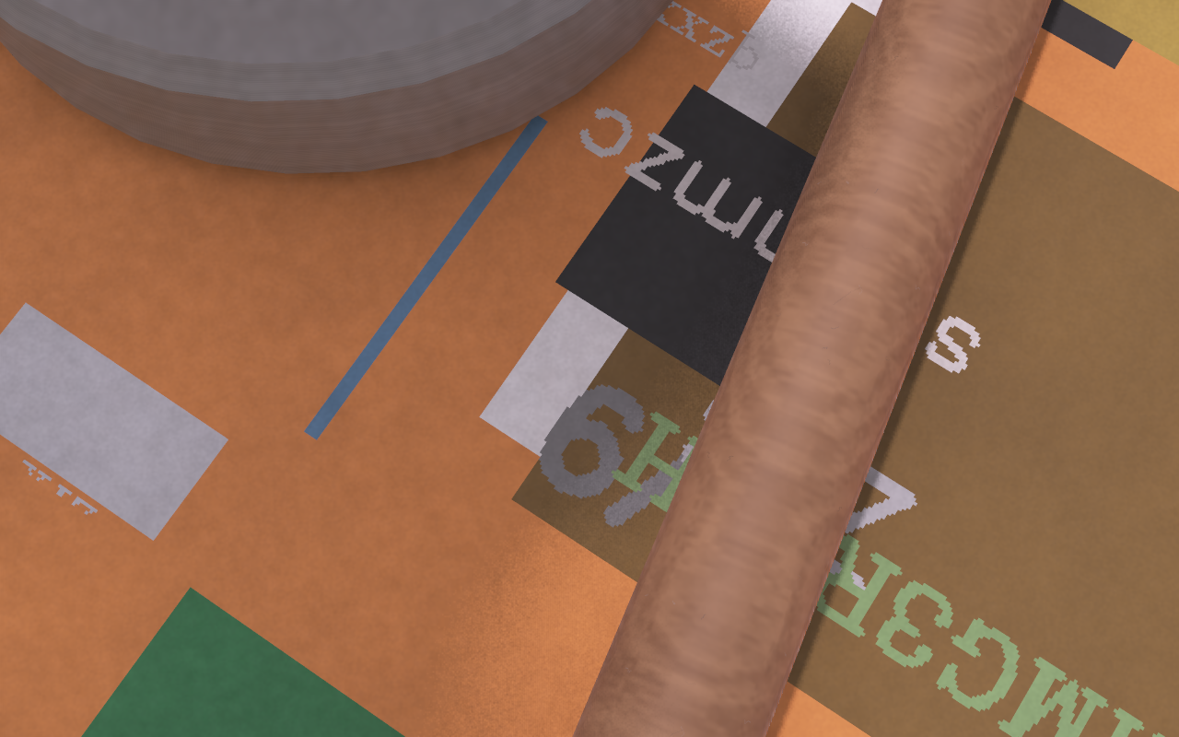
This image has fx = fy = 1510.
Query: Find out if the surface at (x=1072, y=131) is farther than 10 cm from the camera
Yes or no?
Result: yes
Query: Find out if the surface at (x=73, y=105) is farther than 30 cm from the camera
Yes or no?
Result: no
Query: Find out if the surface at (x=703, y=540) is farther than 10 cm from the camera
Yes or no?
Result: yes
